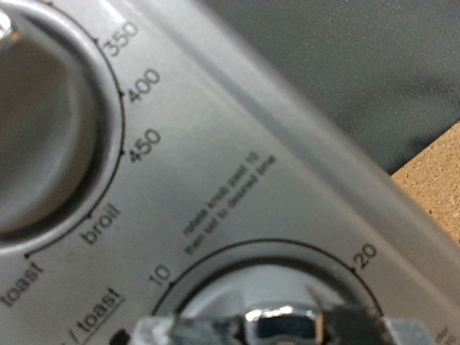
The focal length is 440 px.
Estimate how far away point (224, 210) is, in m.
0.073
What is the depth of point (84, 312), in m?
0.071
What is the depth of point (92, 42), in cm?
7.1
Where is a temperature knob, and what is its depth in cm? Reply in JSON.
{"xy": [36, 130], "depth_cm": 6.3}
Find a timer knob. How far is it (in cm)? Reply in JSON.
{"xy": [275, 285], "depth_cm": 7.1}
